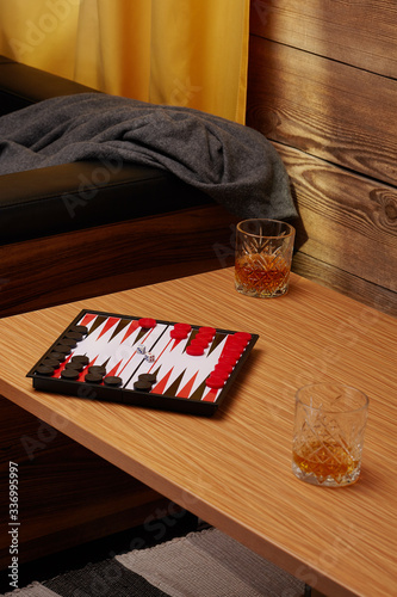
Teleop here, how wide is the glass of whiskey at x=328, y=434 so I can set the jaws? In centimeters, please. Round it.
around 7 centimeters
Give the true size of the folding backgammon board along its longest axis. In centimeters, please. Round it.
around 22 centimeters
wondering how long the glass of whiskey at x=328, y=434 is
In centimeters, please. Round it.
around 10 centimeters
